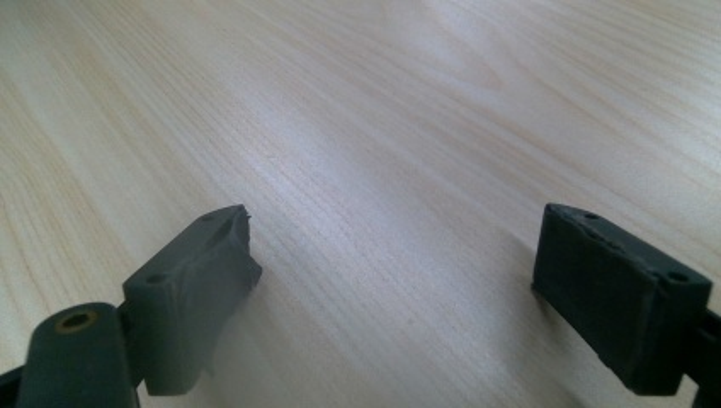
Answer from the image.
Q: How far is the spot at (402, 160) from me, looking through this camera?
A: About 0.122 meters.
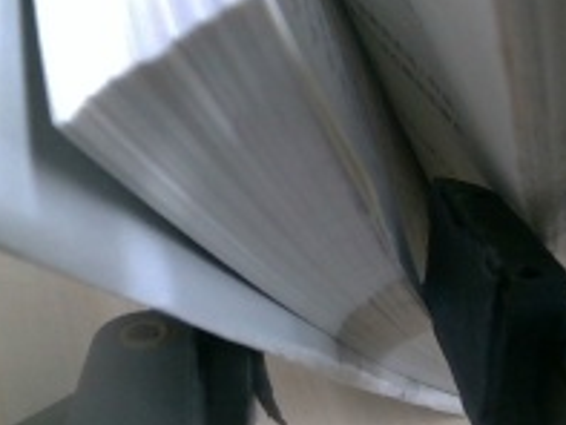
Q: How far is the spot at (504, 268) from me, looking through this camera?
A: About 0.074 meters.
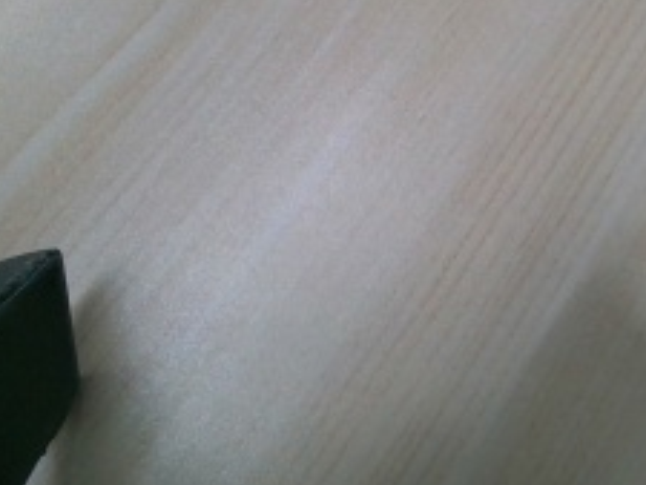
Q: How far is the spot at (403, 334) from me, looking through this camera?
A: About 0.099 meters.
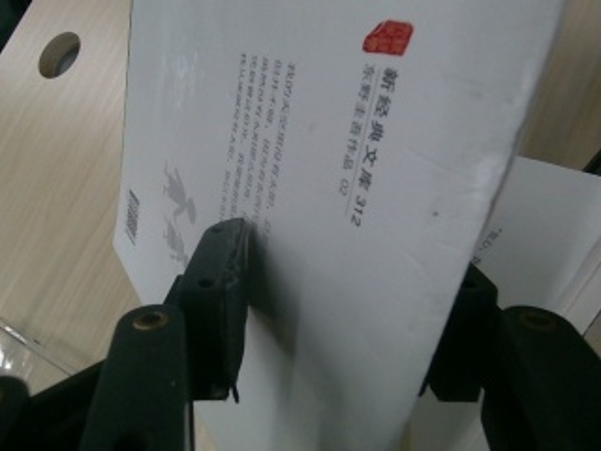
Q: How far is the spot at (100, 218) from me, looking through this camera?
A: About 0.292 meters.
